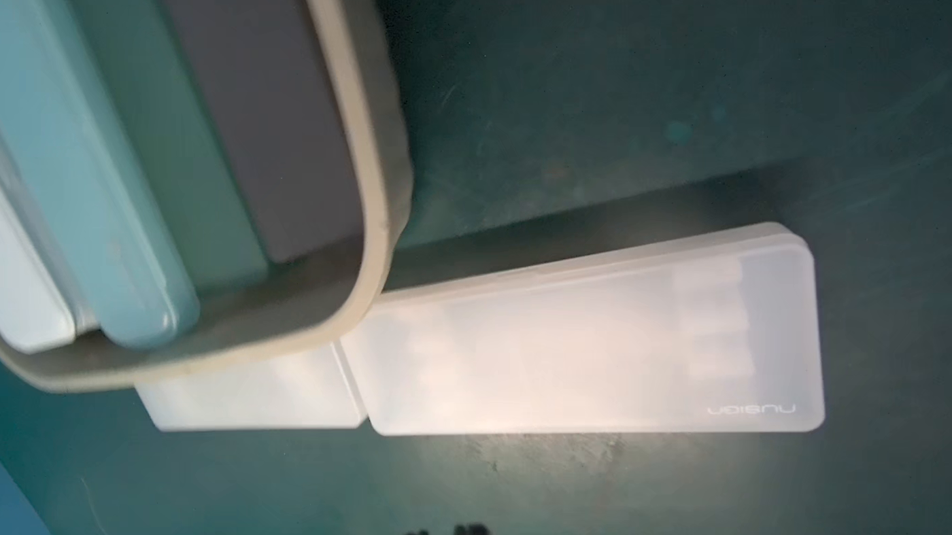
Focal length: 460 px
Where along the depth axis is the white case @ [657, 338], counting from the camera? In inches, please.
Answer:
6.8 inches
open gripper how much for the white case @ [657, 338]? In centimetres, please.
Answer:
7.0 centimetres
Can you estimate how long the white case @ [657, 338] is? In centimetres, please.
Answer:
19.2 centimetres
